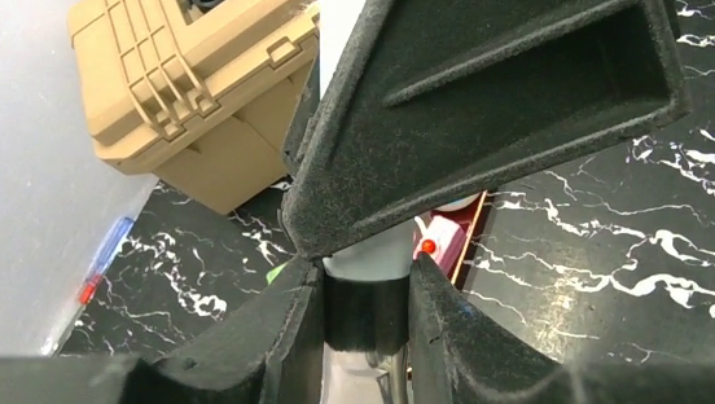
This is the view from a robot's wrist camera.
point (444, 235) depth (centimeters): 52
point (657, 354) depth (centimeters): 44
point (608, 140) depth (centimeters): 11
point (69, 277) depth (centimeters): 72
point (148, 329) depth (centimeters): 65
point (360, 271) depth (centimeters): 13
